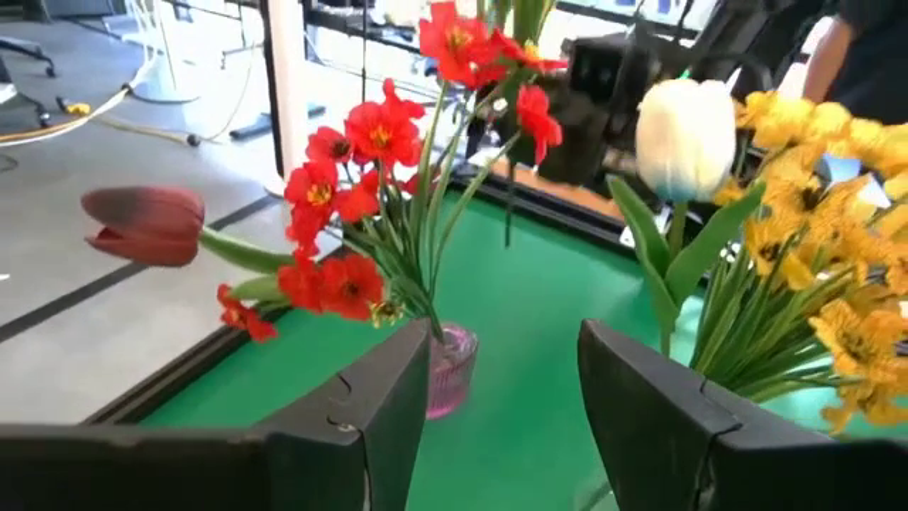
Input: To drag the dark maroon bud near <142, 224> away from the centre of the photo, which way should it be pulled, right or left?
Output: left
Input: Counting objects from the left edge of the photo, would the dark maroon bud near <142, 224> be counted before the white tulip near <685, 135>?
Output: yes
Input: With image rows numbered from the top starting at zero, is the row number of the dark maroon bud near <142, 224> larger than that of the white tulip near <685, 135>?
Output: yes
